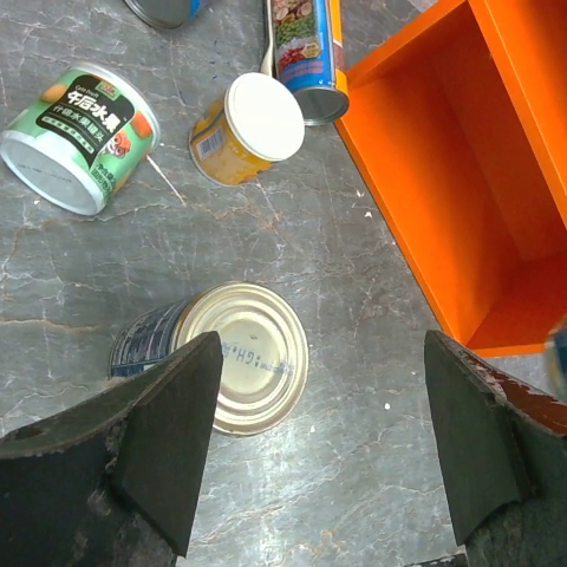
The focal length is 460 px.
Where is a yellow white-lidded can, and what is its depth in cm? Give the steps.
Pixel: (252, 129)
Edge pixels: (205, 176), (289, 92)
Size in pixels = √((289 − 205)² + (176 − 92)²) = 119 px
Real size ≈ 9.4 cm
Distance from the camera = focal length × real size / size in pixels = 460 × 9.4 / 119 = 36.3 cm
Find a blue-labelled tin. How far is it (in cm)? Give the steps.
Pixel: (310, 58)
Edge pixels: (275, 64), (342, 58)
Size in pixels = √((342 − 275)² + (64 − 58)²) = 67 px
Real size ≈ 6.2 cm
Distance from the camera = focal length × real size / size in pixels = 460 × 6.2 / 67 = 42.6 cm
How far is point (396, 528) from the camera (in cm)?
44.4
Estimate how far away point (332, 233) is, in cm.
46.2
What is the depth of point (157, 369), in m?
0.112
